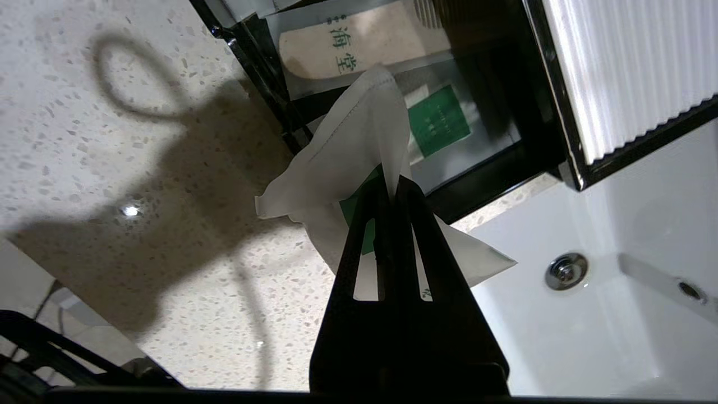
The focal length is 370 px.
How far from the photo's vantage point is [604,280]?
1.605ft

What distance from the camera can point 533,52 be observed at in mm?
142

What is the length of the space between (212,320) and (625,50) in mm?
274

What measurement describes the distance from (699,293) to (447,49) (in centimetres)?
39.3

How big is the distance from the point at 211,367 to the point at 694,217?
0.421 metres

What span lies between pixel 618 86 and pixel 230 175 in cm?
19.6

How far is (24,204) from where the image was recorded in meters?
0.204

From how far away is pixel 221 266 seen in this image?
237 mm

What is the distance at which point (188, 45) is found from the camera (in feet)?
0.598

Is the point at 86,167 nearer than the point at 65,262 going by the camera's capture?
Yes

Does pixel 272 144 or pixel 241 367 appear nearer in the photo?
pixel 272 144

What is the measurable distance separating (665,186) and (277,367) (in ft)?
1.212

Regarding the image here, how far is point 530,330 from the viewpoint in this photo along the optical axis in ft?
1.690

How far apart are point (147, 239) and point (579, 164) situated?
0.778 feet

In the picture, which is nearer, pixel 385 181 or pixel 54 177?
pixel 385 181

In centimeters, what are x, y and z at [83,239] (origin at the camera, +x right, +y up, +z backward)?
(-16.4, -1.9, -21.7)

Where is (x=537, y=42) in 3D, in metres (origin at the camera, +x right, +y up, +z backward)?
(0.068, 0.063, -0.139)

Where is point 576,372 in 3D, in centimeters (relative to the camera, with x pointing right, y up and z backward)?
(32.8, -24.8, -54.8)

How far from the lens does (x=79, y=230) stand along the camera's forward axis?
214mm

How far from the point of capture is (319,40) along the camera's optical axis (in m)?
0.171

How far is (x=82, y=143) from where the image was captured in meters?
0.195

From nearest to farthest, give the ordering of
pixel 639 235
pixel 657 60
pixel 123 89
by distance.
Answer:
1. pixel 657 60
2. pixel 123 89
3. pixel 639 235

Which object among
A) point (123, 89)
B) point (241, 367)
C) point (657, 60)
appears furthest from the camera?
point (241, 367)
